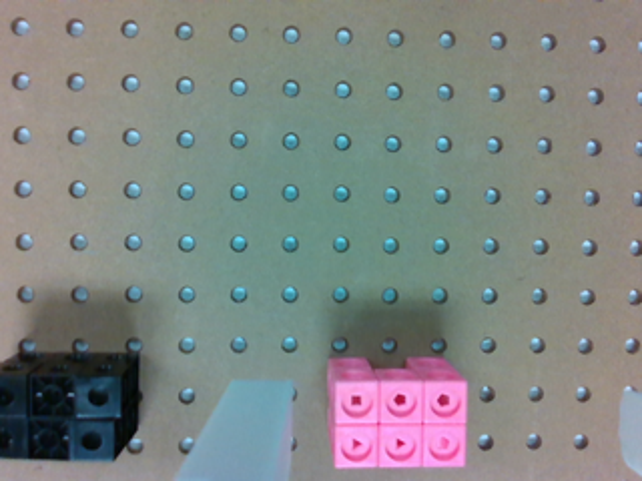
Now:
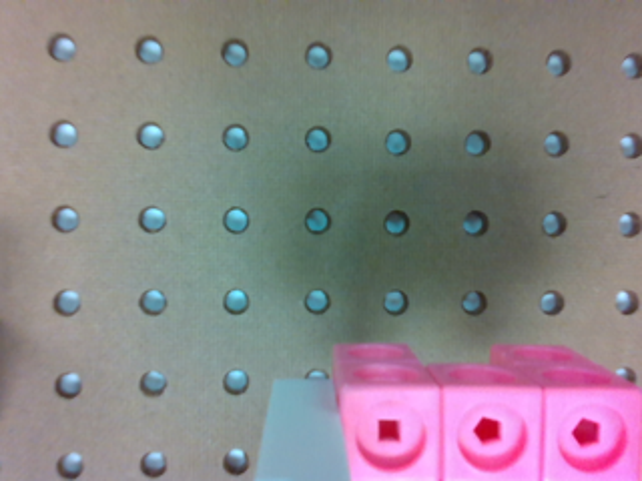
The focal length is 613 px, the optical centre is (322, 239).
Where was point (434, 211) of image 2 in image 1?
[413, 288]
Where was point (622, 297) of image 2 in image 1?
[535, 341]
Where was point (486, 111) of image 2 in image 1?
[446, 226]
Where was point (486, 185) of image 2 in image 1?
[446, 272]
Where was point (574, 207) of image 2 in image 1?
[503, 285]
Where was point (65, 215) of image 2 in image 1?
[185, 292]
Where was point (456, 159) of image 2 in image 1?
[427, 256]
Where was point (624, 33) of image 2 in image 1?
[536, 175]
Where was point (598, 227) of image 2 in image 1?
[518, 298]
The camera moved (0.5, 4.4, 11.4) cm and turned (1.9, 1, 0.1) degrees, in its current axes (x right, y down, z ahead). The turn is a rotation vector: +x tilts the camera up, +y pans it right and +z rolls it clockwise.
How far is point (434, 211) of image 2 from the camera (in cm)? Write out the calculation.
Match in image 1: (413, 288)
Lens distortion: small
With the camera's turn undone = (413, 288) rotated by (-1.9, -1, -0.1) degrees = (402, 308)
Parallax in y = 308 - 211 = 97 px
Pixels from centre = 308 - 239 = 69 px
Depth = (focal length * move down - pixels from centre * move ahead) / parallax = (613 * 4.4 - 69 * 11.4) / 97 = (2697.2 - 786.6) / 97 = 1910.6 / 97 = 19.7 cm
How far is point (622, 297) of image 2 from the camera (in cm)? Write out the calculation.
Match in image 1: (535, 341)
Lens distortion: small
With the camera's turn undone = (535, 341) rotated by (-1.9, -1, -0.1) degrees = (525, 361)
Parallax in x = 525 - 622 = -97 px
Pixels from centre = 525 - 322 = 203 px
Depth = (focal length * move right - pixels from centre * move ahead) / parallax = (613 * 0.5 - 203 * 11.4) / (-97) = (306.5 - 2314.2) / (-97) = -2007.7 / (-97) = 20.7 cm
